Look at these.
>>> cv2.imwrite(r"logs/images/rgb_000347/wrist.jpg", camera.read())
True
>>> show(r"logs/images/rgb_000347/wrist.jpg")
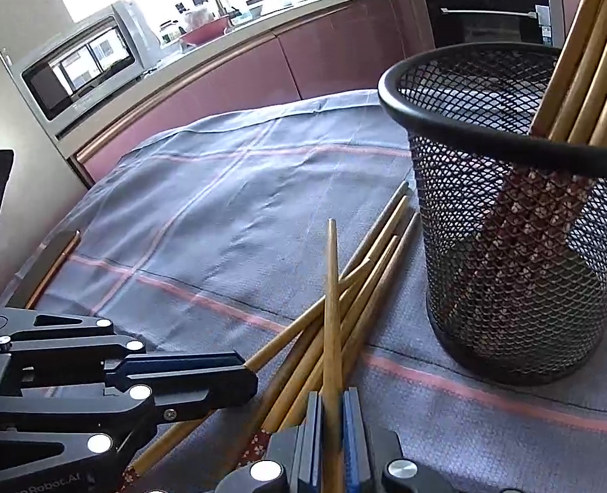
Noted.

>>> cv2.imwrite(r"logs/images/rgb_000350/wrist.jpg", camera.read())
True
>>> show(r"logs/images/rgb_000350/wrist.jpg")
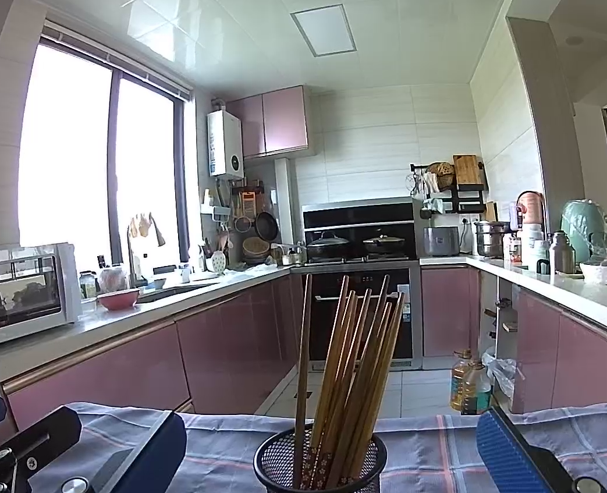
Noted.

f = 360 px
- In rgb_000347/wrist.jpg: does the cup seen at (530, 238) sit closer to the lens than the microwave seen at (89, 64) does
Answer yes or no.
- yes
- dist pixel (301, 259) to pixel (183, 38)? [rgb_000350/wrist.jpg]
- 1.889 m
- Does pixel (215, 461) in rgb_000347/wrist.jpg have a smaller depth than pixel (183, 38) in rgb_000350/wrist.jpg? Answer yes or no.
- yes
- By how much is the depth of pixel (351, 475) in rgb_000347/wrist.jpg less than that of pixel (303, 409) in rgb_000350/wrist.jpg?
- 0.179 m
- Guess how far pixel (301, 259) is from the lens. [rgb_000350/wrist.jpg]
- 2.856 m
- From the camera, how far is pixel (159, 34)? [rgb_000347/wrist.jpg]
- 1.238 m
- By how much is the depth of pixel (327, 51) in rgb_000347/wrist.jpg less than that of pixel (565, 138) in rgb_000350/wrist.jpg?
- 0.199 m
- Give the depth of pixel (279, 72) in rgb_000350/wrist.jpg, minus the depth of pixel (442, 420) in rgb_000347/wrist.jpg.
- 2.435 m
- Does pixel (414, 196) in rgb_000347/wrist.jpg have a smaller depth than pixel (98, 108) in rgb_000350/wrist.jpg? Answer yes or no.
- yes
